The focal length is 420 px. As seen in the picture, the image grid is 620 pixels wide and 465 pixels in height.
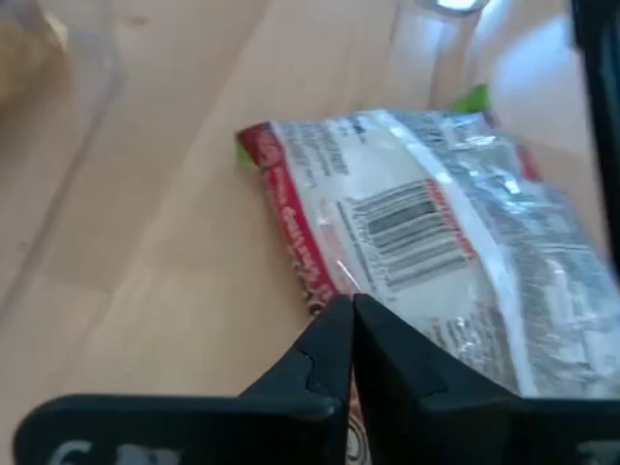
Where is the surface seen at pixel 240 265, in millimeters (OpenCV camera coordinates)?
(-25, 12, 150)

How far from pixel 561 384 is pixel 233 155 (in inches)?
5.39

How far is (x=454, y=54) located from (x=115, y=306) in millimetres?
216

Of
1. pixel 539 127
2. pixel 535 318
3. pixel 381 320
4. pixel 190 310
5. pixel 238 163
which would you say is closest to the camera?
pixel 381 320

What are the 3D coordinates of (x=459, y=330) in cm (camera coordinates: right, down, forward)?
(4.0, 2.6, 11.1)

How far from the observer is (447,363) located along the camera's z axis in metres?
0.069

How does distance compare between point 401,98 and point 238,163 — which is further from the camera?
point 401,98

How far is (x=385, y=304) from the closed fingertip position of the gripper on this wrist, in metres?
0.012

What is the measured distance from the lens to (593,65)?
260mm

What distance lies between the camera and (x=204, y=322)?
138mm

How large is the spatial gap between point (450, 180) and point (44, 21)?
16.4 cm

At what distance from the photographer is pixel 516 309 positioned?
11.3 centimetres

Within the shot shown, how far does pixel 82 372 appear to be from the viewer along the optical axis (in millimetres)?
123

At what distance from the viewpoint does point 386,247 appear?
0.400ft

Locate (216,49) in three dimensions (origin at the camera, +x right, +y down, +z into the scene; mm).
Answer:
(-45, -87, 200)

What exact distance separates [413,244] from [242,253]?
63 mm

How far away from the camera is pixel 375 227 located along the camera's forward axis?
0.409 ft

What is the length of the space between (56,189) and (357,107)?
132 millimetres

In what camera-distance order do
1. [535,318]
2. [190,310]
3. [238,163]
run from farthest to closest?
1. [238,163]
2. [190,310]
3. [535,318]

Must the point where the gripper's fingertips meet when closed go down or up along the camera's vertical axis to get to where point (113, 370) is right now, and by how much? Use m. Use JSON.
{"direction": "down", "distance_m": 0.021}

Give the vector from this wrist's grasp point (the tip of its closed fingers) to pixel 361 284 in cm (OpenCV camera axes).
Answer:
(0.4, -0.5, 1.0)

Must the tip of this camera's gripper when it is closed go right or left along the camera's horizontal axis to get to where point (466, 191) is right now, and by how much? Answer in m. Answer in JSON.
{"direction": "right", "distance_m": 0.038}

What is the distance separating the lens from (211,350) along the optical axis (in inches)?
5.27

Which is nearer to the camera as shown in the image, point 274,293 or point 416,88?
point 274,293

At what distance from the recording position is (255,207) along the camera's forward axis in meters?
0.162

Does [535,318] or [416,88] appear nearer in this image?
[535,318]
